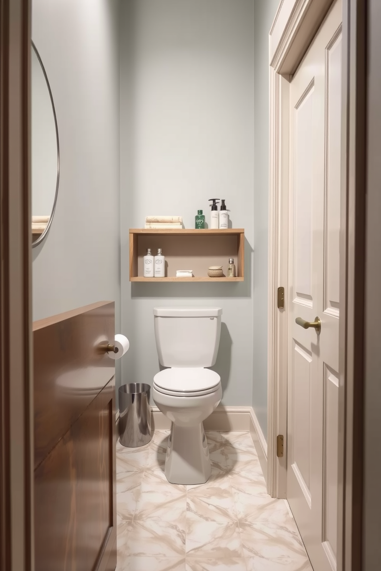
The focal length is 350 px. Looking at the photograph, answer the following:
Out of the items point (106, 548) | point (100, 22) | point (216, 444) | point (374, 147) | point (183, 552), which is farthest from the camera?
point (216, 444)

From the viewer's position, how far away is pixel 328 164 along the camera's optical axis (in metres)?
1.11

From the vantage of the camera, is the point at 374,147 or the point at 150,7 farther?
the point at 150,7

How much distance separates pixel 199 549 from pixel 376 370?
1163mm

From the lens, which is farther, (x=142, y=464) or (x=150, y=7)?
(x=150, y=7)

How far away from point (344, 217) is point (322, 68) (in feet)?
2.76

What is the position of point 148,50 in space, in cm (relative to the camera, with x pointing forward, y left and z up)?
(221, 27, 150)

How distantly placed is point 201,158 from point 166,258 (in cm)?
69

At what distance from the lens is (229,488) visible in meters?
1.65

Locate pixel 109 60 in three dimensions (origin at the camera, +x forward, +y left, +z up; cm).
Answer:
(194, 45, 126)

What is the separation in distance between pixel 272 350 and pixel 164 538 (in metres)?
0.86

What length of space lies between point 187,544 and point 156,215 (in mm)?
1735

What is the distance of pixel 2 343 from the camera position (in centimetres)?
38

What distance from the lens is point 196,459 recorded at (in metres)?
1.71

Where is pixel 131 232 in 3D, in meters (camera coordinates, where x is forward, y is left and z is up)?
(2.11, 0.36, 0.32)

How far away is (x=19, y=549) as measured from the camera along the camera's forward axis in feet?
1.35

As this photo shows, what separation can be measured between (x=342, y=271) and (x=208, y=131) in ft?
6.26

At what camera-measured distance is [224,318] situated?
2.27 meters

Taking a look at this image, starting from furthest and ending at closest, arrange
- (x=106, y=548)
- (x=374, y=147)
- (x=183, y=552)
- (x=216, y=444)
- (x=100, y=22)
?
(x=216, y=444), (x=100, y=22), (x=183, y=552), (x=106, y=548), (x=374, y=147)

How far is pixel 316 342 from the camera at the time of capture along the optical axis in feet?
3.93

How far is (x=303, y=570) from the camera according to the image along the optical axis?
1.18 m

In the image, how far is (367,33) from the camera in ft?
1.80

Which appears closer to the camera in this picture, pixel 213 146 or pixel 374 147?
pixel 374 147
